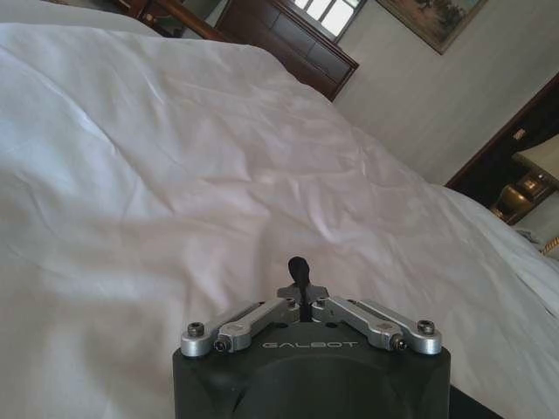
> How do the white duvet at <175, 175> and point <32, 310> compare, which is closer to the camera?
point <32, 310>
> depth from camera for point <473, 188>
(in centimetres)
346.4 cm
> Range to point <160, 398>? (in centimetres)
15.7 cm
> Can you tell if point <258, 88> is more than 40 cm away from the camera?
yes
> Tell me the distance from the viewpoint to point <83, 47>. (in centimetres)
29.4 cm
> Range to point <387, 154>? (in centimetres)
129.2 cm
